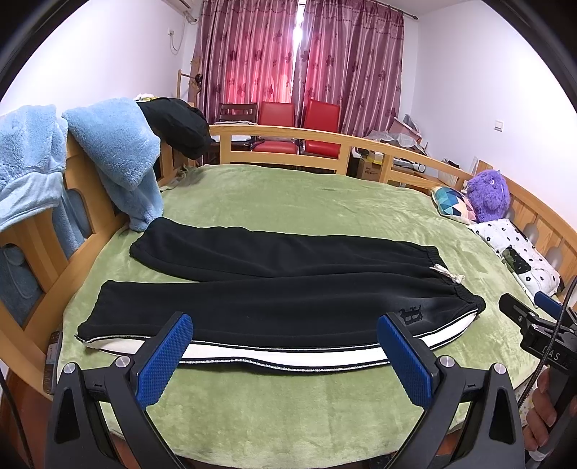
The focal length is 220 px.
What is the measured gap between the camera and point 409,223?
83.8cm

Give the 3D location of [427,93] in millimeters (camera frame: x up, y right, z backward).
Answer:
(1728, 1585, -1607)

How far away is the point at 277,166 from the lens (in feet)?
3.86

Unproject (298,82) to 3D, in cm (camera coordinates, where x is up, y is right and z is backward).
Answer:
(174.3, 14.8, -182.0)

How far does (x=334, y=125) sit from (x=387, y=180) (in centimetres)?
117.9

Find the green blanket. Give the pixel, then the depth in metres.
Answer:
(288, 403), 0.280 metres

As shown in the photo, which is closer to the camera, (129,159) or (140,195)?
(129,159)

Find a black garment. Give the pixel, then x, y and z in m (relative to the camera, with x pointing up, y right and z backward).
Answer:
(180, 126), at (0.468, -0.394, -0.682)

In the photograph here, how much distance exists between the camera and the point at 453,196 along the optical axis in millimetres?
1021

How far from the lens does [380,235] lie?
732mm

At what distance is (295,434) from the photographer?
242mm

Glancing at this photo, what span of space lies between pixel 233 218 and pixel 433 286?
2.112ft

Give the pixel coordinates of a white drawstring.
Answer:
[447,273]

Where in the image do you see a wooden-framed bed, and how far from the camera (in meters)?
(281, 158), 1.134 meters

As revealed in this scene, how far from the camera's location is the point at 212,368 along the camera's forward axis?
12.43 inches

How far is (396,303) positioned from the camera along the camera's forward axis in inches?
16.97

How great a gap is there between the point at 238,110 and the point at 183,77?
2.449ft

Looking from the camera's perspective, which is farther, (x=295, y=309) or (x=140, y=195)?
(x=140, y=195)

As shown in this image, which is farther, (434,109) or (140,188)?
(434,109)

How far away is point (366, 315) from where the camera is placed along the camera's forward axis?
1.370 feet

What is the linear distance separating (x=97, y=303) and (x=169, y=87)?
2054 millimetres
